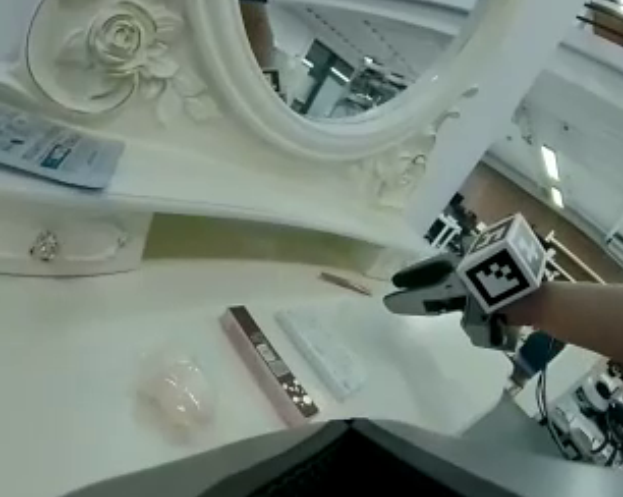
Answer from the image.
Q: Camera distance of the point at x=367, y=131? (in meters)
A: about 0.483 meters
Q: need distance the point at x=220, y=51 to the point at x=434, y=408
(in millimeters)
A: about 478 millimeters
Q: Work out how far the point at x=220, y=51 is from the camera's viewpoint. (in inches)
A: about 11.6 inches
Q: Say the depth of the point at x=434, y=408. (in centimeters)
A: about 33.4 centimeters
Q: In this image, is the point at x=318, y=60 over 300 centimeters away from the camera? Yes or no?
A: yes
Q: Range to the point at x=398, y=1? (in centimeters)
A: about 341.7 centimeters
